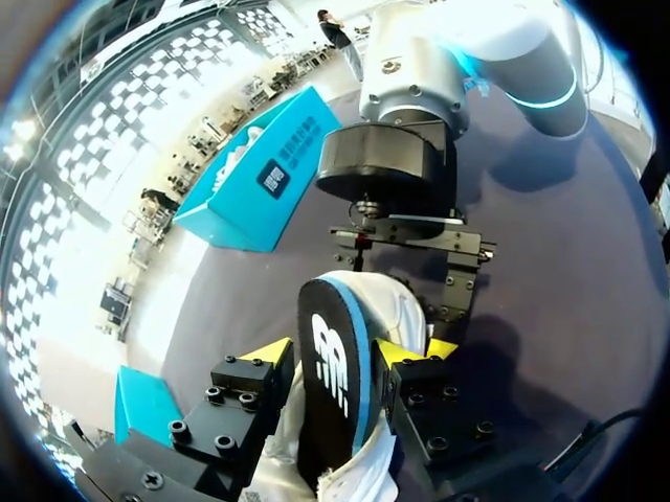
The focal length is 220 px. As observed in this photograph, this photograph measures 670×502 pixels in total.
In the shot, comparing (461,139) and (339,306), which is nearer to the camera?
(339,306)

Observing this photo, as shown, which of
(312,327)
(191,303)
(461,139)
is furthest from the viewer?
(191,303)

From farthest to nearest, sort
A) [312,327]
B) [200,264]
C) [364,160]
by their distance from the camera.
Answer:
[200,264] → [312,327] → [364,160]

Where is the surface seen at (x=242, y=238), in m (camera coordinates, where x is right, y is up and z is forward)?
(-0.155, 0.029, 0.355)

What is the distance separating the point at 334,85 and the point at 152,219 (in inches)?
239.71

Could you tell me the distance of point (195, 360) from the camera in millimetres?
350

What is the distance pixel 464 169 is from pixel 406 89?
0.178 meters

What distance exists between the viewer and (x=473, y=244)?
11.4 cm

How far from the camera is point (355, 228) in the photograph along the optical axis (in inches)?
7.24

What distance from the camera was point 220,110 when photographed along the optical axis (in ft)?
19.358

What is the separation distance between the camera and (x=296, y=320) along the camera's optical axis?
27.1 cm

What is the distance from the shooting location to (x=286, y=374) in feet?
0.312

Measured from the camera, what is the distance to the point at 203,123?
229.03 inches

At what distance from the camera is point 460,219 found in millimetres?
126

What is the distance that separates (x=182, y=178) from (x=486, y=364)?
8.644 metres

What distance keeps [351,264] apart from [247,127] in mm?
617

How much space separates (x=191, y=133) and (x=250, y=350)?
860.7 cm

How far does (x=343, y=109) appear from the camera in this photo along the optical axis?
568 millimetres

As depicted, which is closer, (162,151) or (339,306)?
(339,306)

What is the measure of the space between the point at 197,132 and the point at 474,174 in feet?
28.436

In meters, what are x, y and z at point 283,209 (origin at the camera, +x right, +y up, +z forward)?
(-0.089, 0.082, 0.379)

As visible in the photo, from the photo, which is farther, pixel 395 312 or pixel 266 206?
pixel 266 206

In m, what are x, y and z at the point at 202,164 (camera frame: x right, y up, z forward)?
(-4.788, 3.350, 6.594)
